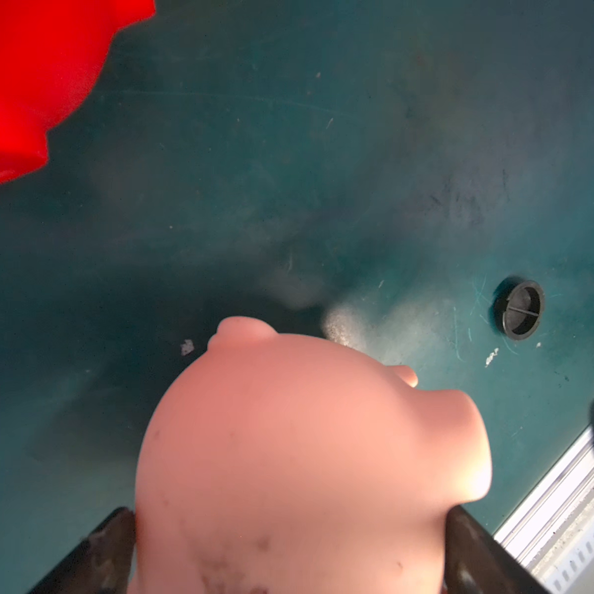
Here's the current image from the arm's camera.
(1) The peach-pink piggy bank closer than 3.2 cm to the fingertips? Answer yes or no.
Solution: Yes.
